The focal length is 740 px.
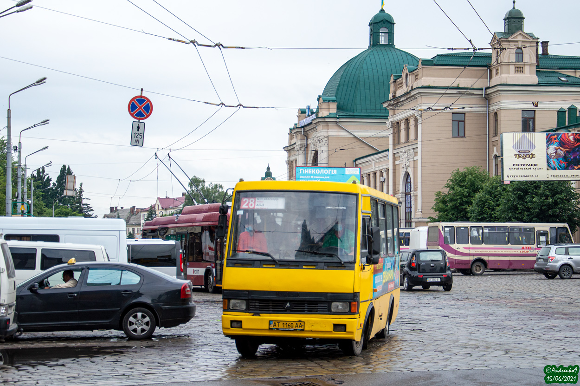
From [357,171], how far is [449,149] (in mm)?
8434

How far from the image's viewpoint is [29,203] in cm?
5778

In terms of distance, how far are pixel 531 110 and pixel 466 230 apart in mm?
20721

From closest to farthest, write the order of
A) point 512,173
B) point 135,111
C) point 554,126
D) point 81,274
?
point 81,274, point 135,111, point 512,173, point 554,126

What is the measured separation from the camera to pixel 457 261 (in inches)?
1655

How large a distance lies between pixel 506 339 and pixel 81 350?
23.9ft

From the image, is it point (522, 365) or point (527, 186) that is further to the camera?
point (527, 186)

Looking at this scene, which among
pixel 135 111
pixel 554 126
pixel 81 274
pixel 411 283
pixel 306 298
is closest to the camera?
pixel 306 298

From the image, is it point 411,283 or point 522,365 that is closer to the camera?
point 522,365

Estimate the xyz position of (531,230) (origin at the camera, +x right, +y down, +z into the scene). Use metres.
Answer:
(13.90, 2.16, 42.25)

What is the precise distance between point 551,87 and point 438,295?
3855 centimetres

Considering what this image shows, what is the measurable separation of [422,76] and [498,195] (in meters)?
15.1

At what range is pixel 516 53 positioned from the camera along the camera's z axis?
193ft

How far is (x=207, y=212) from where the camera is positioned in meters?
28.8

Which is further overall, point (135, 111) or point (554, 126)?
point (554, 126)

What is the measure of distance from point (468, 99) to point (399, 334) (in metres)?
49.6

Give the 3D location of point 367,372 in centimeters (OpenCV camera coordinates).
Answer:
(99, 229, 938)

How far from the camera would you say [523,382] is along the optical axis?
8.60 metres

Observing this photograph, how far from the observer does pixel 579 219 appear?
148 ft

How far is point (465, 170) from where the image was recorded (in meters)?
56.7

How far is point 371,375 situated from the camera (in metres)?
9.15

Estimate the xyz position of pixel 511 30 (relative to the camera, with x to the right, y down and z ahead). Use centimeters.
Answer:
(1829, -1337, 6072)

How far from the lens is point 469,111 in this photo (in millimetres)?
61219
